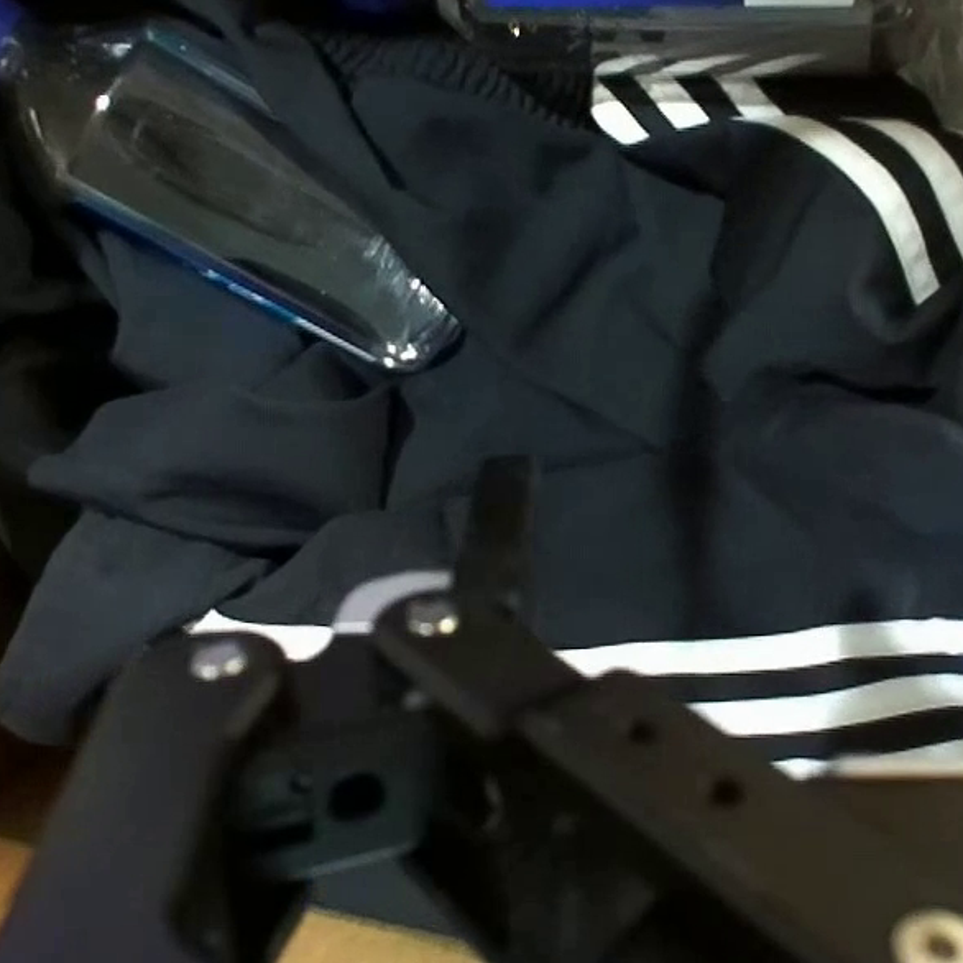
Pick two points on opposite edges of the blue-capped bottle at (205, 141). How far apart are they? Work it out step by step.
Real size ≈ 5.9 cm
Opposite edges: (152, 247), (239, 77)
Apparent size = √((239 - 152)² + (247 - 77)²) = 191 px
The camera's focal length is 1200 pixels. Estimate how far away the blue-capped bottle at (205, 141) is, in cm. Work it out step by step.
Depth = focal length · real size / apparent size = 1200 · 5.9 / 191 = 37.1 cm
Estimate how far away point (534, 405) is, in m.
0.405
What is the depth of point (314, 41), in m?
0.379
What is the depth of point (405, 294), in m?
0.404
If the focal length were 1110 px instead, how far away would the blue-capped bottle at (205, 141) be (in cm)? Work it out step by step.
Depth = focal length · real size / apparent size = 1110 · 5.9 / 191 = 34.3 cm
